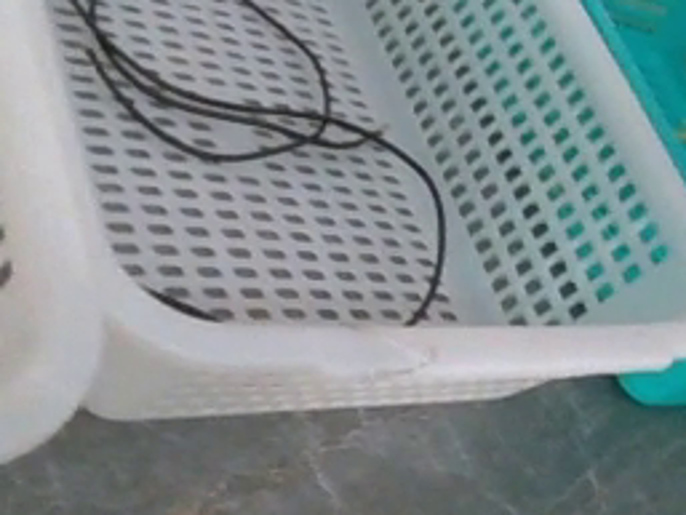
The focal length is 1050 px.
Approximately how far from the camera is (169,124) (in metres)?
0.44

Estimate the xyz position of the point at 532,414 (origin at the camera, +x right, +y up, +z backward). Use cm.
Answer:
(8.3, -6.9, -45.6)

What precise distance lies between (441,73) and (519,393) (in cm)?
15.9

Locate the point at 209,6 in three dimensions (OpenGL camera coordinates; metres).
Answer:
(-0.063, 0.118, -0.503)

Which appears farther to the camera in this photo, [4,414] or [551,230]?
[551,230]

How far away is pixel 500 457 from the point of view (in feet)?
1.41

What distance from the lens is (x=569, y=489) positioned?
44.0 centimetres

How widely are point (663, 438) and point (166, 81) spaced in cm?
28.1

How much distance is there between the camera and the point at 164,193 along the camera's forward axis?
41.6 cm

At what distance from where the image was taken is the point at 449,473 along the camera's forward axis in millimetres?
411

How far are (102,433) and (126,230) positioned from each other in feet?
0.27

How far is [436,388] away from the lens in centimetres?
38.6

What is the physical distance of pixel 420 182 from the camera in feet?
1.65

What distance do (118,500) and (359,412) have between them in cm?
10.7

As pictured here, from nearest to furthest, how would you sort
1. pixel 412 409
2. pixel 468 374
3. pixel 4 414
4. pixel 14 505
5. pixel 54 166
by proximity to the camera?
1. pixel 4 414
2. pixel 54 166
3. pixel 468 374
4. pixel 14 505
5. pixel 412 409

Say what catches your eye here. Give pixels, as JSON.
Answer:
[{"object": "thin black cable", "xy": [241, 124]}]

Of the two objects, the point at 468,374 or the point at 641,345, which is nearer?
the point at 468,374

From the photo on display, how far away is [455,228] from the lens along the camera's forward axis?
484 mm
